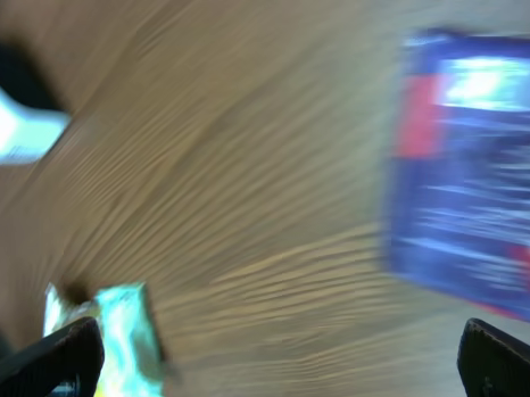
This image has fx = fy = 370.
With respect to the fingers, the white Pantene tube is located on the left.
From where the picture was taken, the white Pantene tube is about 13.8 inches away.
